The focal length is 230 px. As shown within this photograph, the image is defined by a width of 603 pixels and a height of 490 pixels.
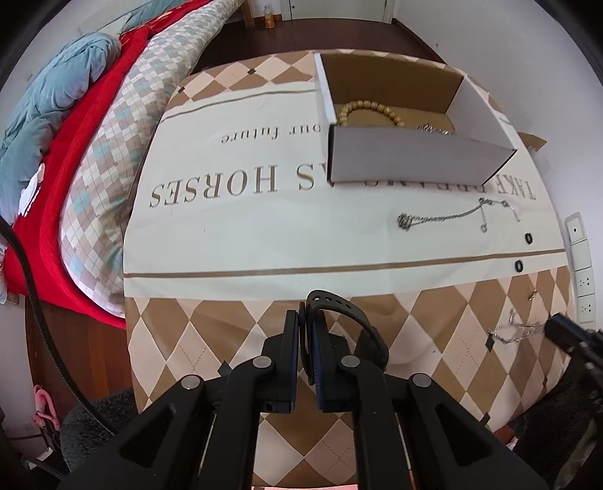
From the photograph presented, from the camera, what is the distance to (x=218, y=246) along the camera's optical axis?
188 mm

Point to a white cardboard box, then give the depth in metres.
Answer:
(407, 162), 0.167 metres

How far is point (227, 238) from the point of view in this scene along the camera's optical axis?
189 mm

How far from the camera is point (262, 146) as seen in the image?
0.697 ft

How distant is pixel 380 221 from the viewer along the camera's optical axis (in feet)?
0.610

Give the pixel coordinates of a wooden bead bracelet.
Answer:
[373, 106]

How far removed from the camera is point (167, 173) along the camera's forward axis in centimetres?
21.4

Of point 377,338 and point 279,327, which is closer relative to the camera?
point 377,338

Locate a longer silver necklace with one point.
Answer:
[452, 217]

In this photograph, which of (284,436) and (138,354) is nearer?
(284,436)

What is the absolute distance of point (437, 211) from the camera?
0.609 ft

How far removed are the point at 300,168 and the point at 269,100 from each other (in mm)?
118

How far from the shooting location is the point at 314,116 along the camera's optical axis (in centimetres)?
22.1

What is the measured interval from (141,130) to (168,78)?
0.159 metres

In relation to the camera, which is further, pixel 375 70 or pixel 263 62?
pixel 263 62

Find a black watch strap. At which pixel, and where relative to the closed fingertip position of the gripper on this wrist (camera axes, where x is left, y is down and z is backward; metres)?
(347, 308), offset (-0.025, -0.006, 0.007)

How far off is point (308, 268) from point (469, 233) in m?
0.158

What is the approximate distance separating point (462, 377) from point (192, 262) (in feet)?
0.853

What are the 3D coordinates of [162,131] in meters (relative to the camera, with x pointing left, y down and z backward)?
(0.189, -0.167, -0.236)

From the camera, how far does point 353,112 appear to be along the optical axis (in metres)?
0.219

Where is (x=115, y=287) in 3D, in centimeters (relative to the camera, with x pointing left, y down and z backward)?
(25.8, 4.3, -23.8)
